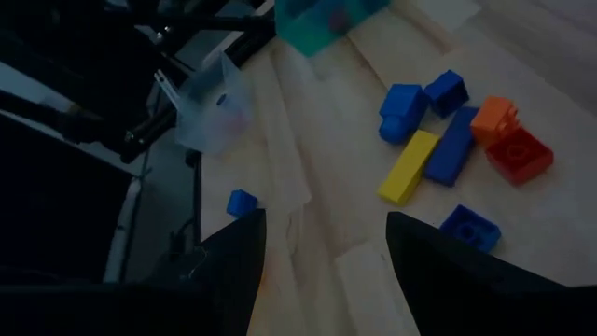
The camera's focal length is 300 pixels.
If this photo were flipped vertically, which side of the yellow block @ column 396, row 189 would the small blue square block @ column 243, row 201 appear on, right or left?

left

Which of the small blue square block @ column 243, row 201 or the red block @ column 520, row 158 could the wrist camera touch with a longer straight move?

the small blue square block

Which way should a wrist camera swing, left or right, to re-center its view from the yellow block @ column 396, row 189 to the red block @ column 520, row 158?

right

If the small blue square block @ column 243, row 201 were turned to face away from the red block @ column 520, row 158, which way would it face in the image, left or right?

left

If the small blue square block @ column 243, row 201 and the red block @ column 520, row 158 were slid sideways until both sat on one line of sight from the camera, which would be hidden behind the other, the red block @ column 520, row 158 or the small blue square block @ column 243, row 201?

the small blue square block

